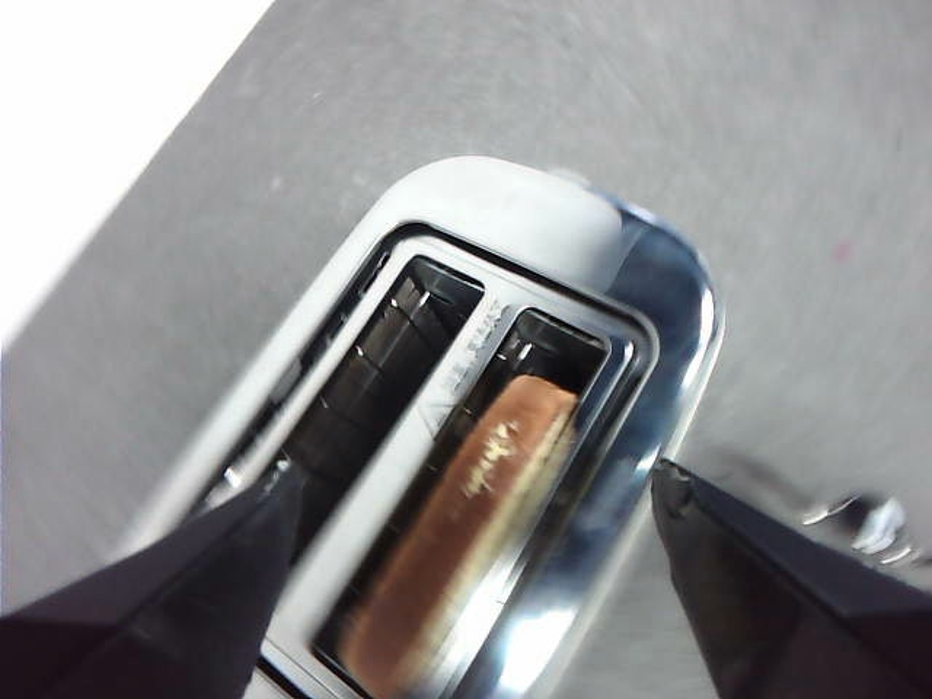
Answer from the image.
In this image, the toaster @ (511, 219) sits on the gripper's right.
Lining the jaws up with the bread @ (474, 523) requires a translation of 0.1 cm left and 3.3 cm down.
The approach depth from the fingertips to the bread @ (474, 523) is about 3.4 cm.
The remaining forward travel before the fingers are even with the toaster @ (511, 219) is 15.4 cm.
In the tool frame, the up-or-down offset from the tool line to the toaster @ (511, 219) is 2.8 cm up.
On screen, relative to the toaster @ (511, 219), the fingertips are lower.
